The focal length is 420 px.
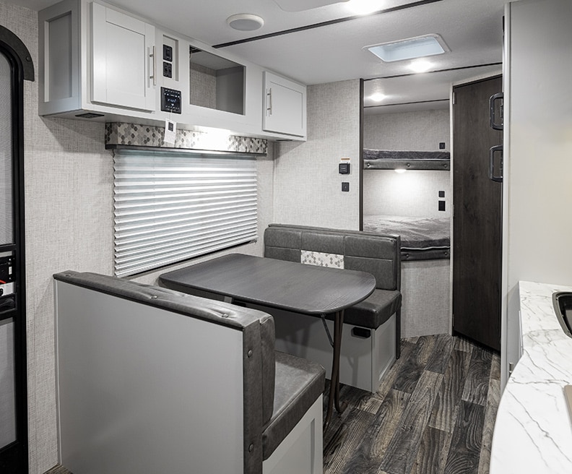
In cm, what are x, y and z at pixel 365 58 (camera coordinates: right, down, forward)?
(53, -120, 282)

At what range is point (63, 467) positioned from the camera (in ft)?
6.94

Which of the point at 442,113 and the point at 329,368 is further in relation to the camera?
the point at 442,113

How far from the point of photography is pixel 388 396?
2.76 meters

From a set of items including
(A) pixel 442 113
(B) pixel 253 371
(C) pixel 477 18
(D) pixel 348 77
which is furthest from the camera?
(A) pixel 442 113

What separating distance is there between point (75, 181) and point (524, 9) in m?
2.31

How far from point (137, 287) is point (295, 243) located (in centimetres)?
190

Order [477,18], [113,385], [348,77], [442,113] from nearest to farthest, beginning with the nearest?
[113,385] < [477,18] < [348,77] < [442,113]

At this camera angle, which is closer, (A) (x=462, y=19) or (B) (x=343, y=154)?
(A) (x=462, y=19)

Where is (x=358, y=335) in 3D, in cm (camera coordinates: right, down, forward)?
(48, 65, 278)

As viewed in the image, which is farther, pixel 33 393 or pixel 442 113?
pixel 442 113

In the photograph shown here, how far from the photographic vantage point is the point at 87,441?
198cm

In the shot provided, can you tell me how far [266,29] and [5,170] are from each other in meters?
1.47

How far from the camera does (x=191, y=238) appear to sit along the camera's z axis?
2.94 metres

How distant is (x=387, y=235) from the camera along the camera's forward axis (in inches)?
124

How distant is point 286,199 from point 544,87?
225cm

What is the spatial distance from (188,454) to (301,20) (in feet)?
6.77

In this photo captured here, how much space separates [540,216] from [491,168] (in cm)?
48

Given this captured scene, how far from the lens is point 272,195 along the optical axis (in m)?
3.86

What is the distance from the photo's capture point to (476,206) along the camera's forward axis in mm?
3332

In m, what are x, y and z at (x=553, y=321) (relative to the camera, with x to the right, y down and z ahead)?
(0.97, 0.31, 1.52)

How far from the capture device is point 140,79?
2.05m

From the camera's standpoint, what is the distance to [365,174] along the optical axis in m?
5.43
